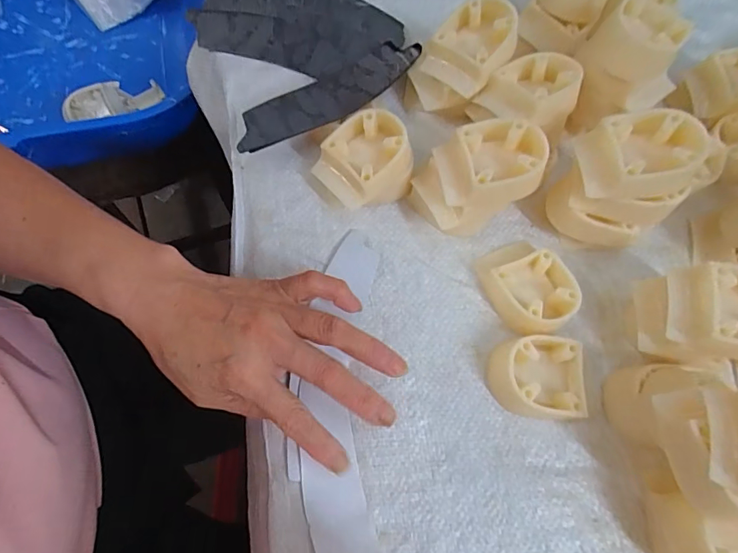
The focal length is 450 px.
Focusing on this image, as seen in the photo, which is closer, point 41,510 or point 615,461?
point 41,510

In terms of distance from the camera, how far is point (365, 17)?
36.8 cm

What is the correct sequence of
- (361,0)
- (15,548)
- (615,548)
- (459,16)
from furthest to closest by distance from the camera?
1. (361,0)
2. (459,16)
3. (615,548)
4. (15,548)

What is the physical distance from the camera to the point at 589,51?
0.324 meters

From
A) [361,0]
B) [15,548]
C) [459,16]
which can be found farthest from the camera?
[361,0]

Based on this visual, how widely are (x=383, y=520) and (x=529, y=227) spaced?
215 millimetres

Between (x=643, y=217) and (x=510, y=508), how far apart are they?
191 mm

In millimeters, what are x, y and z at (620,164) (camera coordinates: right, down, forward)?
(141, -64, 275)

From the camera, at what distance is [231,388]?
22.6 centimetres

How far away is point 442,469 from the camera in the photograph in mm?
270

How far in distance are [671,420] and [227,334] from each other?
8.94 inches

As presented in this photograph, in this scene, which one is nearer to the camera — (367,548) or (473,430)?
(367,548)

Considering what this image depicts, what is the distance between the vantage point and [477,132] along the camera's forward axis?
0.286 m

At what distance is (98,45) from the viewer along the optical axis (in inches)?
25.17

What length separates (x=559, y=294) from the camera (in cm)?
29.8

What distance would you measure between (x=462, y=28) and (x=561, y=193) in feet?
0.445

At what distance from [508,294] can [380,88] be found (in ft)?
0.558

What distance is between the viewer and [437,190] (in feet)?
0.979

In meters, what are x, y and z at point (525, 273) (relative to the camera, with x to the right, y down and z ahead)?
(0.101, -0.002, 0.311)

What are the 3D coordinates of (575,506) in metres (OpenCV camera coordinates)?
(0.116, 0.131, 0.272)

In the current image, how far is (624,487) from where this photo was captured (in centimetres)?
28.1

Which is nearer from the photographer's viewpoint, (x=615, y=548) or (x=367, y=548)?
(x=367, y=548)

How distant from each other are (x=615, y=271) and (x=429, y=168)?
147 millimetres
